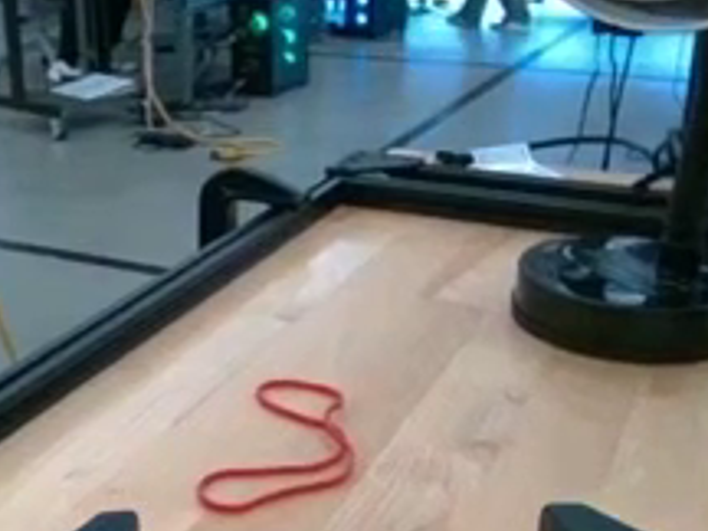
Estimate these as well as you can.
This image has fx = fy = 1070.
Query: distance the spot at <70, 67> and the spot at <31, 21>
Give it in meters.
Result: 0.38 meters
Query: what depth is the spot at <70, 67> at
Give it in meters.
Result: 5.30 meters
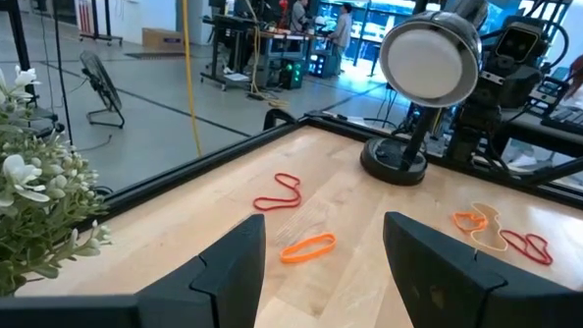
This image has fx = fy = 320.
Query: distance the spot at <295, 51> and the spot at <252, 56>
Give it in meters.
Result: 0.69 meters
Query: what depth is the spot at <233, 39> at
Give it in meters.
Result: 4.84 meters
